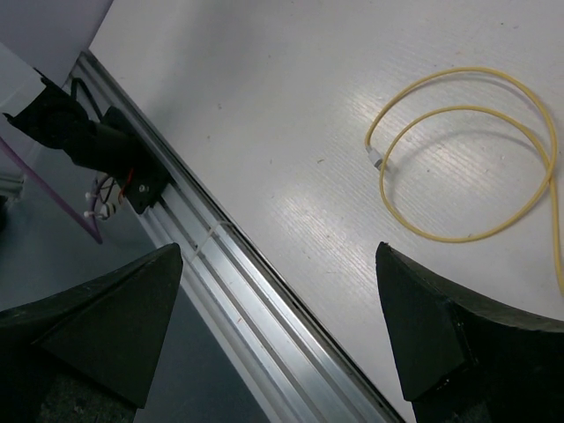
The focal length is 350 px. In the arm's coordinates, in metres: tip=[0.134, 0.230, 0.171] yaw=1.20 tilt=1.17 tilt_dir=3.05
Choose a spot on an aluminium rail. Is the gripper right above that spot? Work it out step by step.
Aluminium rail: pixel (237, 282)
Spot straight below the gripper: (393, 267)
Error right in the picture ≈ -0.162 m
Error up in the picture ≈ -0.011 m
Picture right, in the arm's axes = (cos(yaw), sin(yaw)) = (cos(1.20), sin(1.20)) = (0.362, 0.932)
Picture up, in the arm's axes = (-sin(yaw), cos(yaw)) = (-0.932, 0.362)
Move = error right × picture right + error up × picture up = -0.162 × (0.362, 0.932) + (-0.011) × (-0.932, 0.362) = (-0.048, -0.155) m
Goal = tip + move = (0.134, 0.230) + (-0.048, -0.155) = (0.086, 0.075) m
Distance to move = √((-0.048)² + (-0.155)²) = 0.162 m
Lined up (within 0.02 m)? 0.162 ≥ 0.02, so no
